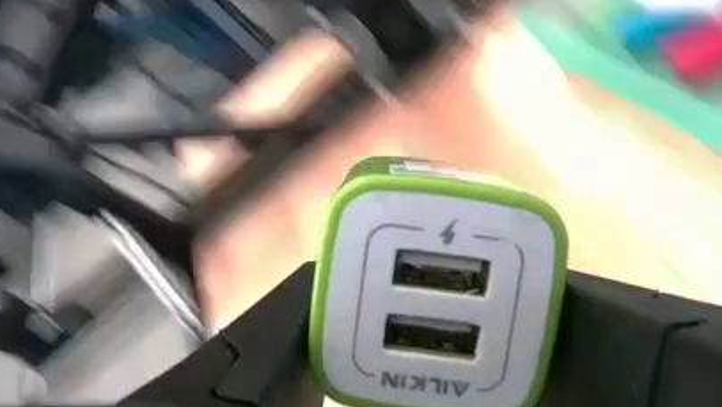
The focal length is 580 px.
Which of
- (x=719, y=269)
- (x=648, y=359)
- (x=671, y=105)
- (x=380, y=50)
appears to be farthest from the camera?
(x=380, y=50)

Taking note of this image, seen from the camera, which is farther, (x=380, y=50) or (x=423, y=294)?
(x=380, y=50)

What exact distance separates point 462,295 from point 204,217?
0.663 m

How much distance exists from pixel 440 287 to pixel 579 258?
0.383 meters

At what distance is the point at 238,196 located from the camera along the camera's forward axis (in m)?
0.687

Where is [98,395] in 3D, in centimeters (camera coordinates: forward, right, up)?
(69.9, -31.5, -23.0)

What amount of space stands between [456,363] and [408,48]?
1.861 ft

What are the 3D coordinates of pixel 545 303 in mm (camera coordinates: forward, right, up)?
(74, 24, -13)

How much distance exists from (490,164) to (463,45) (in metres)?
0.159

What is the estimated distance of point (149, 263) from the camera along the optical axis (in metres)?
0.640

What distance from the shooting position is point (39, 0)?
0.651 ft

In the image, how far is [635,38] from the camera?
0.461m

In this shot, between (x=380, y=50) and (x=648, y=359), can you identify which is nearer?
(x=648, y=359)

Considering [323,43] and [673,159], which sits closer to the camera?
[673,159]

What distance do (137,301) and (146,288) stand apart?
0.019 meters

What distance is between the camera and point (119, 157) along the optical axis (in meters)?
0.618

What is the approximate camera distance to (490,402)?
0.076 m

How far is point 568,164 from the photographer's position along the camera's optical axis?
1.521 ft

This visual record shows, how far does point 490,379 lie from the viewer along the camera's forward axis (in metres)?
0.075

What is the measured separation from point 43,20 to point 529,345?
202 millimetres

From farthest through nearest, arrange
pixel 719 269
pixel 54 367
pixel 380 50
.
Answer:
pixel 54 367 → pixel 380 50 → pixel 719 269

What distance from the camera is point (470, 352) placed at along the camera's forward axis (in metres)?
0.075

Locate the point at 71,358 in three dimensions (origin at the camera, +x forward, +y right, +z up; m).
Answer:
(0.765, -0.380, -0.203)
